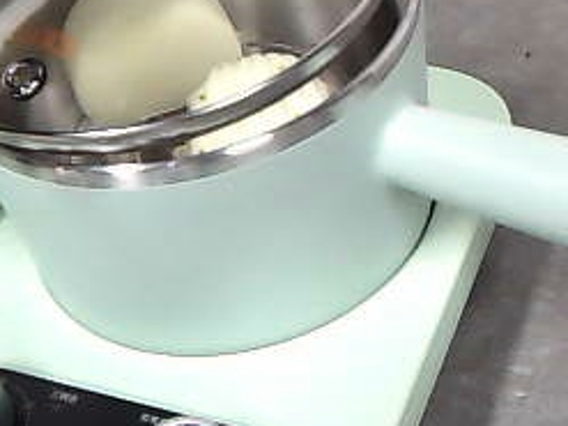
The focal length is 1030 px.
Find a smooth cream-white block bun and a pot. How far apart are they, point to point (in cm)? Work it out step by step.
Smooth cream-white block bun: at (150, 35), depth ~ 36.3 cm
Pot: at (226, 224), depth ~ 30.1 cm
Difference in the image plane ~ 7.6 cm
Depth difference = 36.3 - 30.1 = 6.2 cm
Distance = sqrt(difference in the image plane**2 + depth difference**2) = sqrt(7.6**2 + 6.2**2) = 9.8 cm
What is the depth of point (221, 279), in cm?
31.7
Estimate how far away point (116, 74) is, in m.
0.36
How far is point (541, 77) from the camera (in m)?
0.50
